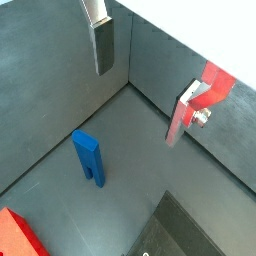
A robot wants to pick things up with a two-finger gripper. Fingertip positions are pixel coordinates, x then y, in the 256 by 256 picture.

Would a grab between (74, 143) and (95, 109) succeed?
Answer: No

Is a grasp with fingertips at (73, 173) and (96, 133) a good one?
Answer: Yes

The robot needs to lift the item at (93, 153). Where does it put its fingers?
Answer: [[69, 148], [109, 159]]

